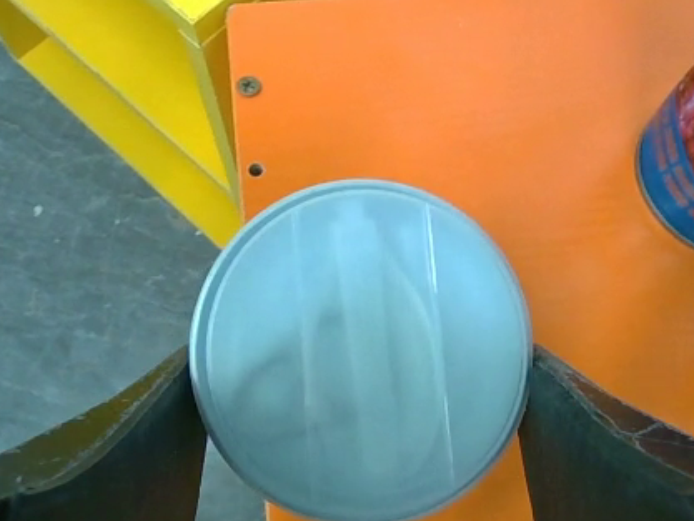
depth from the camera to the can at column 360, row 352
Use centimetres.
12.3 centimeters

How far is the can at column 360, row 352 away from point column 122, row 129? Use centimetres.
53.9 centimeters

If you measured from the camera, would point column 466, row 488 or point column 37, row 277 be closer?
point column 466, row 488

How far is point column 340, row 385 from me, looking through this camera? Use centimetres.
12.2 centimeters

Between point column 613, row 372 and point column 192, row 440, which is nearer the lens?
point column 192, row 440

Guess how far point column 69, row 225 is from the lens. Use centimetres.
58.2 centimeters

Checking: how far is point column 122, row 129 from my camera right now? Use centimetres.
60.2 centimeters

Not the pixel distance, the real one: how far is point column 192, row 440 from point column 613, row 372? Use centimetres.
13.5 centimeters

